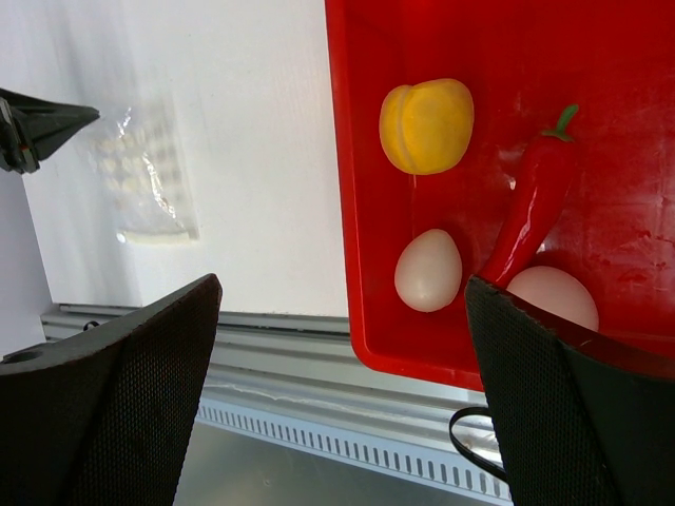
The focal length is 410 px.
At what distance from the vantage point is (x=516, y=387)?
4.05 inches

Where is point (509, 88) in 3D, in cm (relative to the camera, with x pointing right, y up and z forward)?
(11.0, 11.0, 26.8)

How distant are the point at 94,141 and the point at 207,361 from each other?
53.2 cm

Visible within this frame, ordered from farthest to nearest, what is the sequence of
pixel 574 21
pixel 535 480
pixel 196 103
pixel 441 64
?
pixel 196 103, pixel 441 64, pixel 574 21, pixel 535 480

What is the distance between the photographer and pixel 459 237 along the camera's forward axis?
307 millimetres

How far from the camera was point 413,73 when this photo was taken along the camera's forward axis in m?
0.299

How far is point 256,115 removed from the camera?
38.3cm

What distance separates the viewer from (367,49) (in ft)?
0.878

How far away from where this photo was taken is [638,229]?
0.806 feet

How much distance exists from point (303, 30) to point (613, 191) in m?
0.262

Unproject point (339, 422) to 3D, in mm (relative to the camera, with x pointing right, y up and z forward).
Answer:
(-3, -166, 411)

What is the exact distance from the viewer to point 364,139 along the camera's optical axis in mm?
274

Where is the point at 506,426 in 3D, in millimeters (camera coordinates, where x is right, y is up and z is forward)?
(44, -45, 109)

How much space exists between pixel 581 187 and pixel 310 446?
0.359 m

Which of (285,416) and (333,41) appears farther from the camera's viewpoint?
(285,416)

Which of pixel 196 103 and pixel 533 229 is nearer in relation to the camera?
pixel 533 229

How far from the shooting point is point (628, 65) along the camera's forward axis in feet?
0.763

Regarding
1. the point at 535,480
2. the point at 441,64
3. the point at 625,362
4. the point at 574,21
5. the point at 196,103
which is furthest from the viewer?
the point at 196,103

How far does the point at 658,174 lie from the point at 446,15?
168 millimetres

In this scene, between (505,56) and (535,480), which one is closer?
(535,480)

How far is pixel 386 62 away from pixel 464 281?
0.549ft

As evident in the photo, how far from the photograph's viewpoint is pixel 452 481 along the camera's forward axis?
0.355 m

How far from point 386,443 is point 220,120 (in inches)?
13.79
